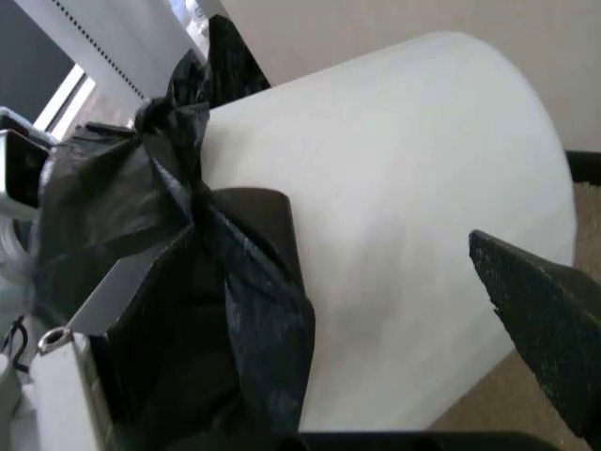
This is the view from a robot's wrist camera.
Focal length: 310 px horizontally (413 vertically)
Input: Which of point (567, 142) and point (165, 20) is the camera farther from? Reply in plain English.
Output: Looks like point (165, 20).
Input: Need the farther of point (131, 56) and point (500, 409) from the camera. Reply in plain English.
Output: Point (131, 56).
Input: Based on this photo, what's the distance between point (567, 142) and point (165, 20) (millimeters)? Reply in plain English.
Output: Just about 1308 mm.
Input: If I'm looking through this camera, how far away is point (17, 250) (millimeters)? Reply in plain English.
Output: Its depth is about 291 mm.
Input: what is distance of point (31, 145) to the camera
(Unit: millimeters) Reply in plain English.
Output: 240 mm, roughly.
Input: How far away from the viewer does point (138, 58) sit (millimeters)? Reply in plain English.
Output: The camera is 1178 mm from point (138, 58).
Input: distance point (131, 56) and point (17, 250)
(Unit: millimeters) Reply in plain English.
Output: Straight line: 1074 mm.
